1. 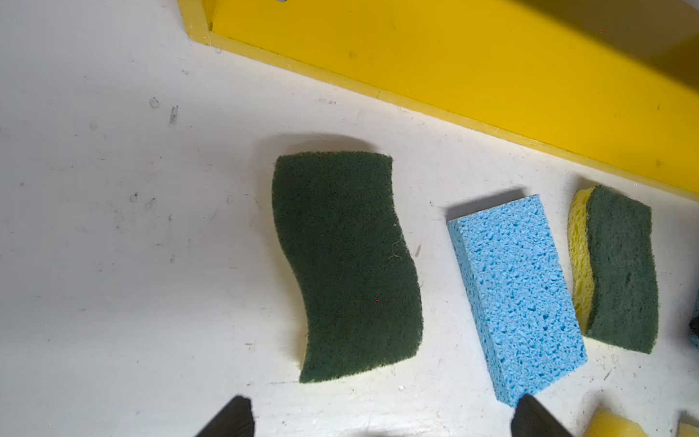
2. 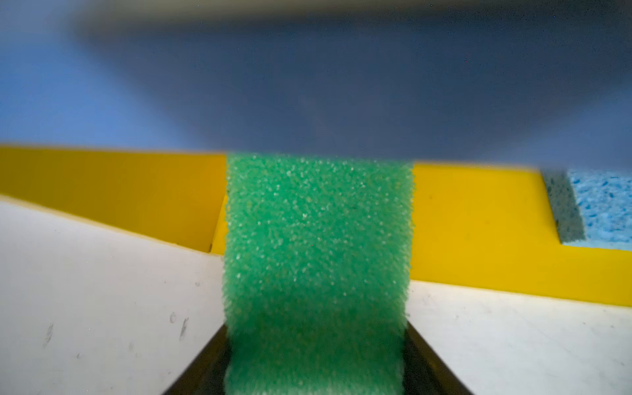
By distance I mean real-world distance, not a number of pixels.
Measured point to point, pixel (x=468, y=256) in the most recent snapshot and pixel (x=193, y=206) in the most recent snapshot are 15.8 centimetres apart.
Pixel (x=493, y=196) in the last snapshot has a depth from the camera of 13.4 centimetres.
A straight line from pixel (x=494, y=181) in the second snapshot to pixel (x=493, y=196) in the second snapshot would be 0.9 centimetres long.
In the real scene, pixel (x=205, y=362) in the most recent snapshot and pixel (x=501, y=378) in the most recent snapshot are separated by 14.2 centimetres, point to point.
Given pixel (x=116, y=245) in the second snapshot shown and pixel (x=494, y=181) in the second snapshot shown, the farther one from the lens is pixel (x=116, y=245) in the second snapshot shown.
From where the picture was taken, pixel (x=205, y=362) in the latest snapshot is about 6.7 centimetres away.
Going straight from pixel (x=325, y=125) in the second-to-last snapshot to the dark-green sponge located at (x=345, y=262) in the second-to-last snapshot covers 8.5 centimetres.
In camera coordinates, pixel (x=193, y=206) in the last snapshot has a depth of 12.7 centimetres.
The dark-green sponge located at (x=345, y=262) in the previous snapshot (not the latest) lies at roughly 17.3 centimetres from the camera.
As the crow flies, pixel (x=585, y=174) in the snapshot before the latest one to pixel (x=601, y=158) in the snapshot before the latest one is 1.6 centimetres.
